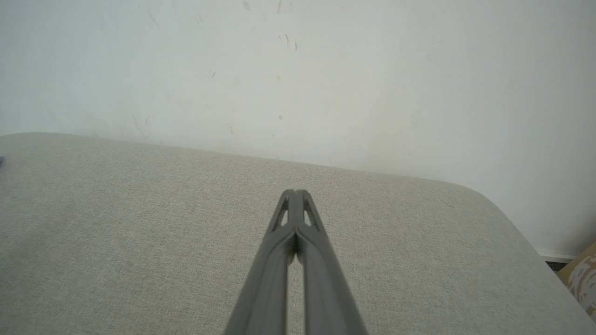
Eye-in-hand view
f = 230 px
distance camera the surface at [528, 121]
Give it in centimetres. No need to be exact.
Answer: Relative to the camera, the surface at [528, 121] sits at a depth of 48 centimetres.
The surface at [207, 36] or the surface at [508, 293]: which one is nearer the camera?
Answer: Comparing the surface at [207, 36] and the surface at [508, 293], the smaller distance from the camera belongs to the surface at [508, 293].
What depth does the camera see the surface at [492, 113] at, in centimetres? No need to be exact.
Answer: Seen from the camera, the surface at [492, 113] lies at a depth of 48 centimetres.
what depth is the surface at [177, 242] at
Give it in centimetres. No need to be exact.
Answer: The depth of the surface at [177, 242] is 26 centimetres.
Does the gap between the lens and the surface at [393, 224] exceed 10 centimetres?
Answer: Yep
